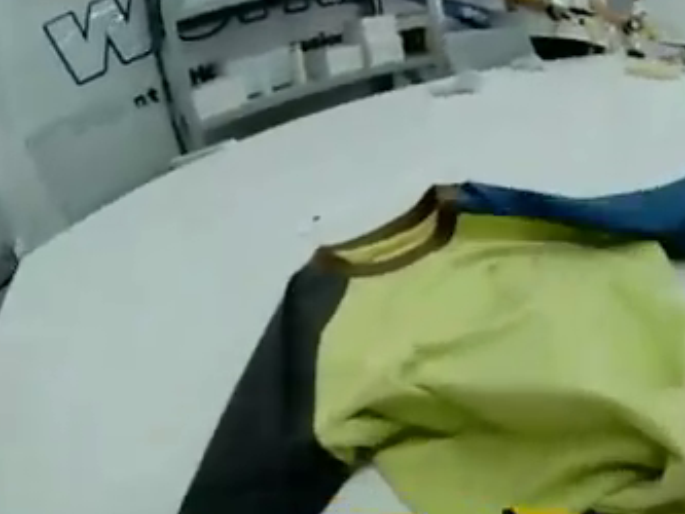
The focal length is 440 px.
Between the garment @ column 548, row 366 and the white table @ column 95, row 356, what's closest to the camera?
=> garment
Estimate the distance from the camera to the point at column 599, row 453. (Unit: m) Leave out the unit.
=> 0.140
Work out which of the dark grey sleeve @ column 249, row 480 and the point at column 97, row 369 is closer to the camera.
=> dark grey sleeve @ column 249, row 480
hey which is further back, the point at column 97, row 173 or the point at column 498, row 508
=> point at column 97, row 173
